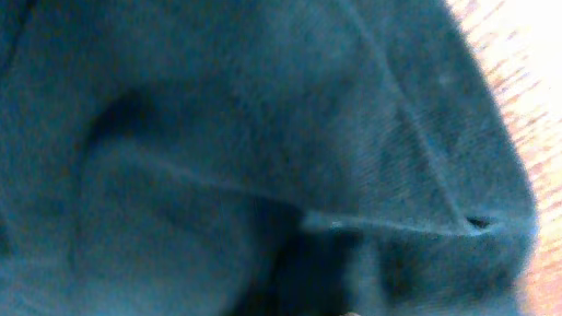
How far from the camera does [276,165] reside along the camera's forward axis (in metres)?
0.07

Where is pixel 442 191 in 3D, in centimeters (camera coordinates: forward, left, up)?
(6.8, -3.1, -0.7)

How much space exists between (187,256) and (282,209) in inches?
1.40

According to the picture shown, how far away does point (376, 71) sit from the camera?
2.31 inches

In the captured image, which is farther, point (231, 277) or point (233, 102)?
point (231, 277)

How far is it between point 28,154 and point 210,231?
0.05 meters

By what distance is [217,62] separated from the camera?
0.205 ft

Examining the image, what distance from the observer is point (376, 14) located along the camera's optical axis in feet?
0.18

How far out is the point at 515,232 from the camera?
74 mm

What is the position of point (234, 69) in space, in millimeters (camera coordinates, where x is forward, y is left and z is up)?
(62, 8, 15)

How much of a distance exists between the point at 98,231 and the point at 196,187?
0.04 m

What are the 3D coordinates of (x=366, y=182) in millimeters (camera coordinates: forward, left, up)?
(69, -17, -5)

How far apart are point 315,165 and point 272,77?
0.02 m

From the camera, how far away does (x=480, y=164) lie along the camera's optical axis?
0.07 metres

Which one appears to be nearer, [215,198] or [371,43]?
[371,43]

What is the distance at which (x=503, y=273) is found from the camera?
82 millimetres

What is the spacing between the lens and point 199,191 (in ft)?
0.27

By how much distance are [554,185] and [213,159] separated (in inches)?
2.61

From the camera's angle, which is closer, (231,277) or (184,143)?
(184,143)

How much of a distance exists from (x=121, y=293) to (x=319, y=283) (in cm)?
7.0

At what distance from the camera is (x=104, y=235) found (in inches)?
3.89
